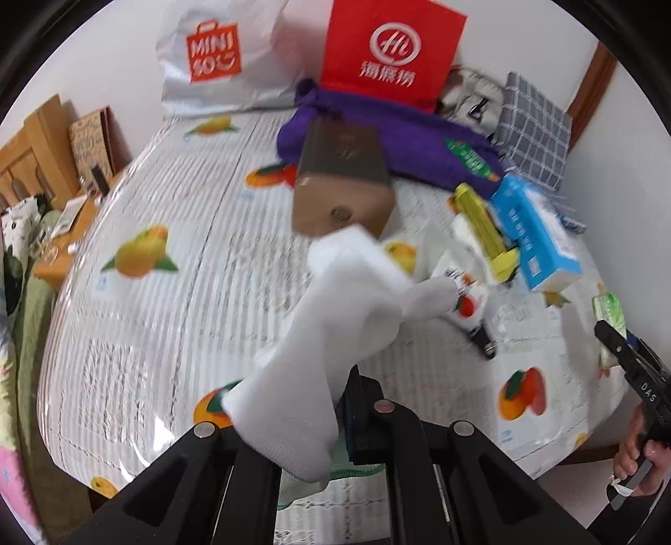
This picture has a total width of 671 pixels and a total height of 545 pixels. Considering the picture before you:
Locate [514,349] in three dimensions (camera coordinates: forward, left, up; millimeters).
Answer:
(209, -186, -59)

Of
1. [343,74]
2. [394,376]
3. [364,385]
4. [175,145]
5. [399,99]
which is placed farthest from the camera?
[399,99]

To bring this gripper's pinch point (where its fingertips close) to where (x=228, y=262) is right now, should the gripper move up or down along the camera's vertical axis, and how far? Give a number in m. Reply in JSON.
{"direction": "up", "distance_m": 0.059}

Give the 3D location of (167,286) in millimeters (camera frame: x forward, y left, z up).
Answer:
(185, 136, 4)

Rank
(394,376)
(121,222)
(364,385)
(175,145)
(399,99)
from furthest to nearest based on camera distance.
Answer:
(399,99) > (175,145) > (121,222) > (394,376) > (364,385)

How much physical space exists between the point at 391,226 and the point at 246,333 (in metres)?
0.175

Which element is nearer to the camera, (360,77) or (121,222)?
(121,222)

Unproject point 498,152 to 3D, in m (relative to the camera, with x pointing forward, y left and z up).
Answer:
(0.363, -0.320, 0.266)

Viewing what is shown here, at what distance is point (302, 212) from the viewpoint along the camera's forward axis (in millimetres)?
204

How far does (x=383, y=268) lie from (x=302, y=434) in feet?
0.307

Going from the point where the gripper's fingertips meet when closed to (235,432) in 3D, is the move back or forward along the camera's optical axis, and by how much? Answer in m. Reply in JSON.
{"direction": "back", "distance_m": 0.062}

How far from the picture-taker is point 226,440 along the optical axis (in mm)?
65

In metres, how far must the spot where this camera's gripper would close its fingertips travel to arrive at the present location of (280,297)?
0.083

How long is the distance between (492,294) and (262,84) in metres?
0.431

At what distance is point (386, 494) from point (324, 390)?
129mm

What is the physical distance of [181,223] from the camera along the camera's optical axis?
21.7 cm

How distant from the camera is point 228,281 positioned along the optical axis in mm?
197

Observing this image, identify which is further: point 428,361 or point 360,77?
point 360,77

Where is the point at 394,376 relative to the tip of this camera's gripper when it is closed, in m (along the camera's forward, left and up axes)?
(0.051, -0.047, -0.029)

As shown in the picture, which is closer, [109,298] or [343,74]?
[109,298]

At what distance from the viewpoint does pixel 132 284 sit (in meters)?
0.178

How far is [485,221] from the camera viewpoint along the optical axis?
223mm

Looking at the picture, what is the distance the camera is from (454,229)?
27.0 cm

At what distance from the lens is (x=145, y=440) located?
0.410 ft

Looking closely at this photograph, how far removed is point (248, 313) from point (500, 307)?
0.243 metres

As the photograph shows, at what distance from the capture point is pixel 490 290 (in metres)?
0.238

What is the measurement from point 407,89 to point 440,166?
0.741ft
